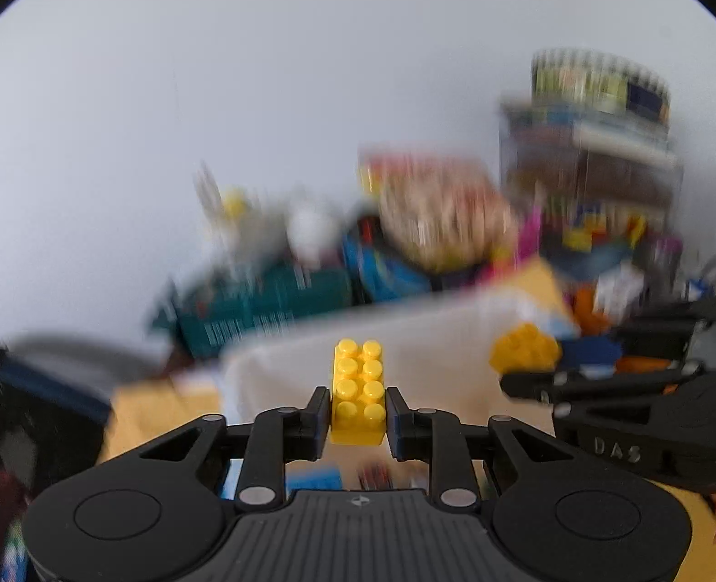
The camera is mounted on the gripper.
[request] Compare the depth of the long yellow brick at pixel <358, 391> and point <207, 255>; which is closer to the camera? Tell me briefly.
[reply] The long yellow brick at pixel <358, 391> sits closer.
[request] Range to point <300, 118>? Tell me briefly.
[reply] Approximately 21.2 in.
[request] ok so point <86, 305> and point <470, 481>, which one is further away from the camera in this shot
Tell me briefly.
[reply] Probably point <86, 305>.
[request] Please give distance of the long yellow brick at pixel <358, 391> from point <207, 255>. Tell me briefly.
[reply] My estimate is 16.3 in.
